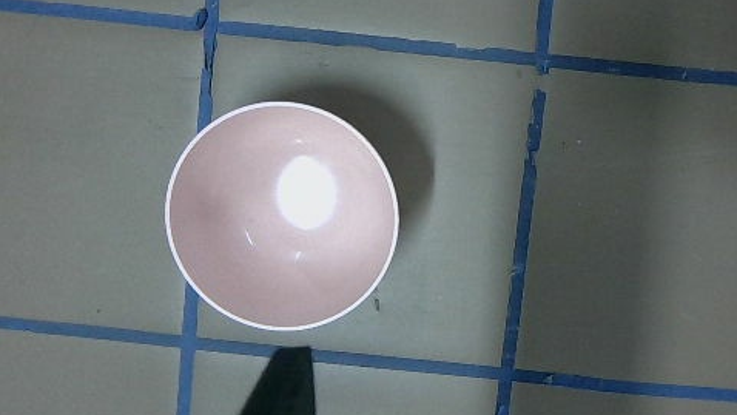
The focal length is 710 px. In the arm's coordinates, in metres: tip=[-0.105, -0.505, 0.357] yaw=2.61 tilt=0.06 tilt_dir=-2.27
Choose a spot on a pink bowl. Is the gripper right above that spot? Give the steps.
Pink bowl: pixel (279, 196)
Spot straight below the gripper: (487, 159)
Error right in the image: about -0.151 m
Error up in the image: about -0.024 m
Image right, in the arm's axes = (cos(yaw), sin(yaw)) = (cos(2.61), sin(2.61)) = (-0.862, 0.507)
Image up, in the arm's axes = (-sin(yaw), cos(yaw)) = (-0.507, -0.862)
Move = error right * image right + error up * image up = -0.151 * (-0.862, 0.507) + (-0.024) * (-0.507, -0.862) = (0.142, -0.056) m
New position = tip + move = (-0.105, -0.505) + (0.142, -0.056) = (0.037, -0.561) m
Length of the move = sqrt(0.142^2 + (-0.056)^2) = 0.153 m
Lined up (within 0.02 m)? 0.153 >= 0.02, so no
